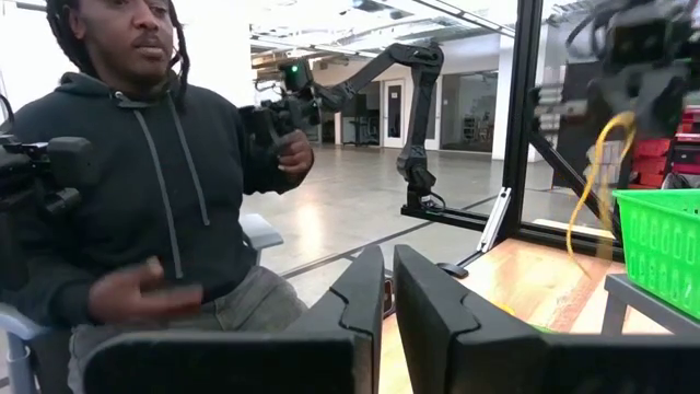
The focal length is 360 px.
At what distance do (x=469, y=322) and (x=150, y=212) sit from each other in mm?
557

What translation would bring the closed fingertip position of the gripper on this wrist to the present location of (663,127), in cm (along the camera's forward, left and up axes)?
(21.2, -27.5, 8.5)

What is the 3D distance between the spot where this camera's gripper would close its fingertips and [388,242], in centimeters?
304.8

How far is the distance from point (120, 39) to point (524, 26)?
26.34 inches

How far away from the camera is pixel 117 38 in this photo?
485 mm

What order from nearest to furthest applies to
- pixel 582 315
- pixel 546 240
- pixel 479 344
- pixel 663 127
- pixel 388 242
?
pixel 479 344
pixel 663 127
pixel 582 315
pixel 546 240
pixel 388 242

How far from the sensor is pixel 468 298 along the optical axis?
0.226ft

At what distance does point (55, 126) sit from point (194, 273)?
0.910ft

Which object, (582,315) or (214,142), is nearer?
(582,315)

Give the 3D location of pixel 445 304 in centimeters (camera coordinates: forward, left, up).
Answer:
(6.6, -1.7, -2.0)

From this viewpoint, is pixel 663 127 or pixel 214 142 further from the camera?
pixel 214 142

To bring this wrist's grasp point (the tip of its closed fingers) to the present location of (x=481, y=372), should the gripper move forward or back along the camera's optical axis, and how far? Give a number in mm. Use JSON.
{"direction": "back", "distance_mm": 62}

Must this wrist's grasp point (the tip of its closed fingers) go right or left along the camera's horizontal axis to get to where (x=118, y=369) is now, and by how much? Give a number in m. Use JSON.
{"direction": "left", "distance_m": 0.033}

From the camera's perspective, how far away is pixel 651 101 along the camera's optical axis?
0.32 meters

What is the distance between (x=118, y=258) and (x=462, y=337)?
1.896 feet

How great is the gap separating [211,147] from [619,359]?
0.62 m

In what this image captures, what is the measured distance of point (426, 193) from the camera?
94.4 cm

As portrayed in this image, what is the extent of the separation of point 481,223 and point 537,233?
0.13m

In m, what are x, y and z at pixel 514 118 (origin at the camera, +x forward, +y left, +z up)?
(0.696, -0.321, 0.160)

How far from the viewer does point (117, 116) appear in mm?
502

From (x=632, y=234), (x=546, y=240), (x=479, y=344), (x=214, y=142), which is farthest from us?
(x=546, y=240)

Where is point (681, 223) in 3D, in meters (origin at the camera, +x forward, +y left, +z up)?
(0.188, -0.177, -0.013)

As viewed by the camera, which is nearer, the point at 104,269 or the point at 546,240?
the point at 104,269

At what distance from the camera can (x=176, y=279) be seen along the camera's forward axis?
21.66 inches

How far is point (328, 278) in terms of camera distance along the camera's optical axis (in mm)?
2563

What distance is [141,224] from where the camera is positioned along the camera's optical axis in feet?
1.68

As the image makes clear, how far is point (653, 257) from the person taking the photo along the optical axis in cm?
20.6
